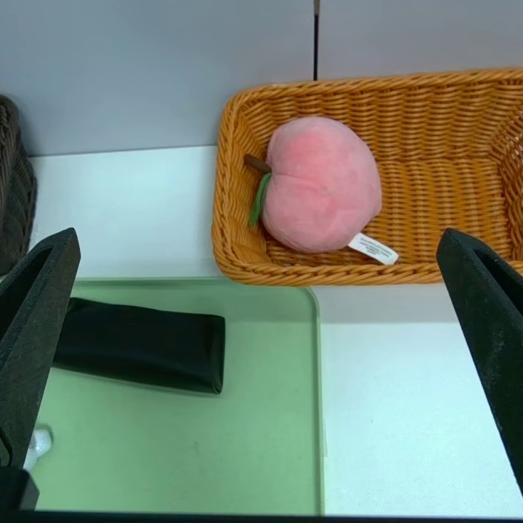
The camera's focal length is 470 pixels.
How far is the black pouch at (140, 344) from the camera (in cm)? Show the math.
Actual span ≈ 6.6 cm
Edges: (136, 381), (146, 308)
Span in the image = √((146 - 136)² + (381 - 308)²) = 74 px
Distance = focal length · actual span / span in the image = 470 · 6.6 / 74 = 41.9 cm
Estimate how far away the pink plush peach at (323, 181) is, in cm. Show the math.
Actual span ≈ 11.7 cm
Edges: (318, 251), (329, 118)
Span in the image = √((329 - 318)² + (251 - 118)²) = 133 px
Distance = focal length · actual span / span in the image = 470 · 11.7 / 133 = 41.3 cm
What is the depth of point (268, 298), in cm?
45.3
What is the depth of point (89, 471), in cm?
41.8
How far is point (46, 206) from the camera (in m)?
0.545
